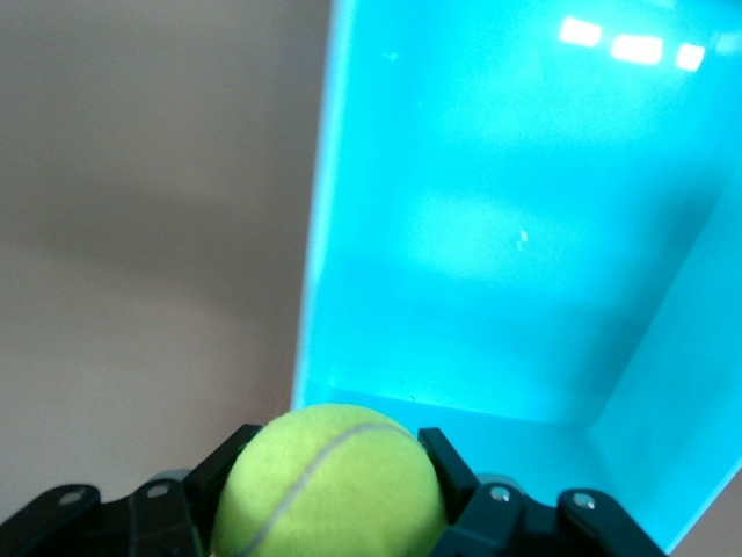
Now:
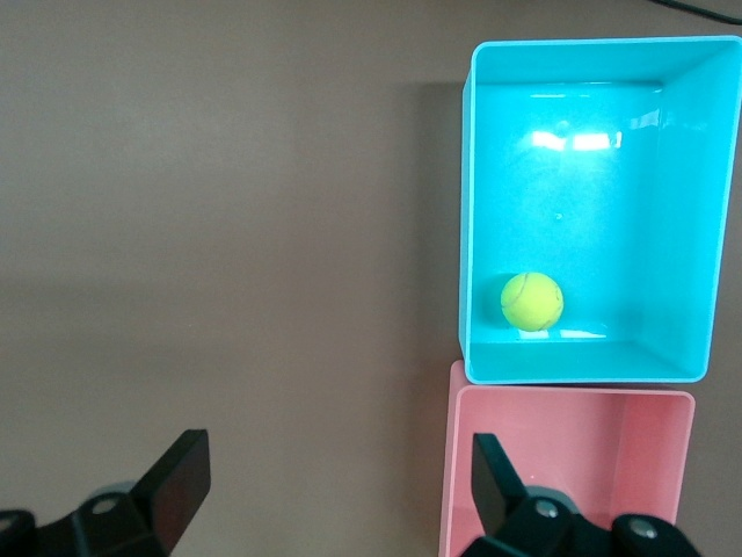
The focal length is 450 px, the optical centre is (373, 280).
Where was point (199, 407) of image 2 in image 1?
out of view
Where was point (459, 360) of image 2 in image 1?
hidden
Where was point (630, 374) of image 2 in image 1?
hidden
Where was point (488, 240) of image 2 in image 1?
[404, 269]
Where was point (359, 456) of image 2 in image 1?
hidden
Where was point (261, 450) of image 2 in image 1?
[42, 475]
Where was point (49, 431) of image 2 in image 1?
out of view
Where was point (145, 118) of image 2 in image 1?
out of view
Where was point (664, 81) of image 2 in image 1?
out of view
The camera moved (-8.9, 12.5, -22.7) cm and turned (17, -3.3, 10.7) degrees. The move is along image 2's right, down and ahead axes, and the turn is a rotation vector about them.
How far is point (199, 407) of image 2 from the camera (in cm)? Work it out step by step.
Same point in image 1: out of view, so can't triangulate
Estimated depth: about 56.4 cm
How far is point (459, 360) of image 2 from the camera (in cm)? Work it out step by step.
Same point in image 1: hidden, so can't triangulate
Estimated depth: about 54.6 cm
